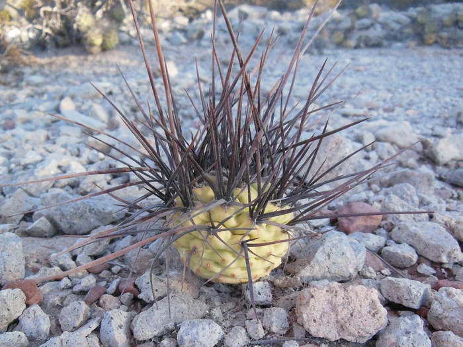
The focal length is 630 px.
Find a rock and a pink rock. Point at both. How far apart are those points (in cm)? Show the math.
Rock: at (340, 312), depth ≈ 29.4 cm
Pink rock: at (358, 221), depth ≈ 38.9 cm
Offset across the image ≈ 4.5 cm
Depth offset = 38.9 - 29.4 = 9.5 cm
Total distance = √(offset across the image² + depth offset²) = √(4.5² + 9.5²) = 10.5 cm
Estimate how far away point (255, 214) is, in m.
0.294
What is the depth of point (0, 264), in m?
0.332
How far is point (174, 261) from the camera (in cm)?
34.9
